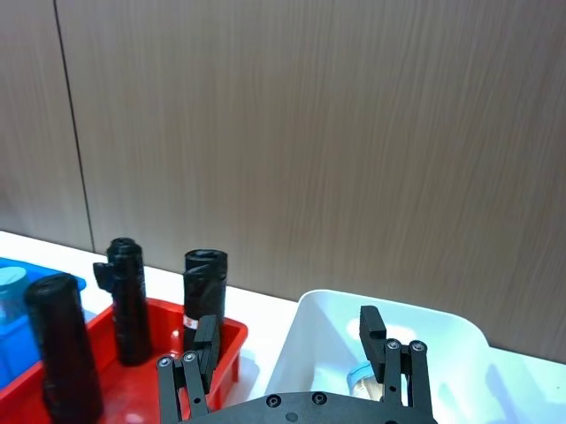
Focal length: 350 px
What's the range from the camera to the surface at (368, 82) (millimeters)? That's 439 millimeters.
i need the depth for the surface at (463, 147)
Report lengths in millimeters. I'd estimate 432 millimeters.
What depth would a depth sensor at the camera report for the surface at (21, 274) (millimeters)? It's about 455 millimeters away.
Depth of the surface at (100, 135) from the viewer (millimeters)? Estimated at 590 millimeters.
Calculate the distance from the surface at (463, 147) to the surface at (432, 152). Report lengths in millimeters. About 36 millimeters apart.
I need to know which of the surface at (37, 89) and the surface at (432, 152) is farther from the camera. I'd go with the surface at (37, 89).
How far is the surface at (37, 89) from the surface at (21, 274) (millimeters)? Close to 333 millimeters.
Depth estimate for the surface at (271, 41), please. Report lengths in millimeters. The surface at (271, 41) sits about 457 millimeters away.
